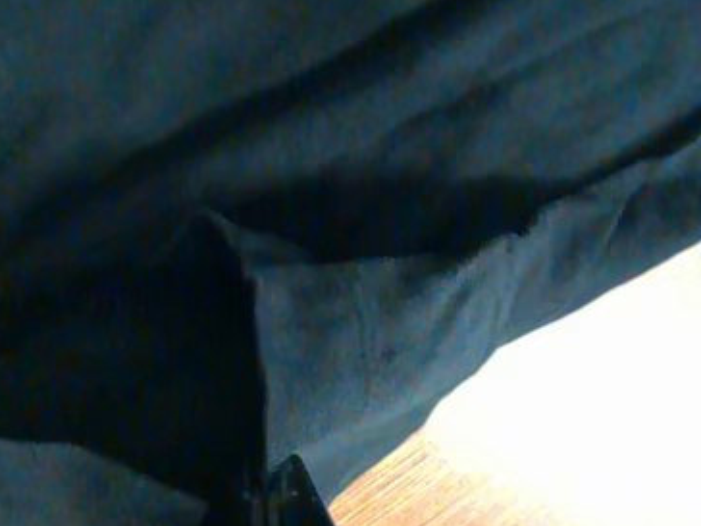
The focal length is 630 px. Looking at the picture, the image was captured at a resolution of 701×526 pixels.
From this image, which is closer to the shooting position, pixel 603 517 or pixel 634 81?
pixel 634 81

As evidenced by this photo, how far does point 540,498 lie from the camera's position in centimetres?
25.2

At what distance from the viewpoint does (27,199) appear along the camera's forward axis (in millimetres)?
146

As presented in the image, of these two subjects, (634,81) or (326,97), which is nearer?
(326,97)

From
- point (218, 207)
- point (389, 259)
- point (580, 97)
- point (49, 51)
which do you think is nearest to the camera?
point (49, 51)

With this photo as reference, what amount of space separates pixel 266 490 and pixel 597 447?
0.706 feet

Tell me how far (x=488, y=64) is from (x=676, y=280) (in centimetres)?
12.4

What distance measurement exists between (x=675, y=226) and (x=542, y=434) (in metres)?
0.090

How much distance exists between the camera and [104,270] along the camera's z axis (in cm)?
15.7

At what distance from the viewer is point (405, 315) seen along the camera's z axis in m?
0.180

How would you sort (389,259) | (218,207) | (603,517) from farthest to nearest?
(603,517) → (389,259) → (218,207)

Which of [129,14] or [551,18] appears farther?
[551,18]

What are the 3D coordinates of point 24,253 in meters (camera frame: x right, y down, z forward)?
(-0.082, -0.002, 0.148)

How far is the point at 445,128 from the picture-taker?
0.632 ft

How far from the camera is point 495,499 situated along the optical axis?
0.242m

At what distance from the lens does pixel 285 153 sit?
172 mm

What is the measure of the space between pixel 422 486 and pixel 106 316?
13.0 centimetres

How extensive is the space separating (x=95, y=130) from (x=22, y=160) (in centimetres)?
1.9

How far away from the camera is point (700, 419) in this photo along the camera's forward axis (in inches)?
11.16

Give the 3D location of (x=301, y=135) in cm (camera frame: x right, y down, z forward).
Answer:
(-1.4, -3.5, 17.2)

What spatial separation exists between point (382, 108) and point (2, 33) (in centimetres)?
10.0

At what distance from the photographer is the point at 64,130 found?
146 mm

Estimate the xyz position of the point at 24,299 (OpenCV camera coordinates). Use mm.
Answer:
(-83, 9, 150)
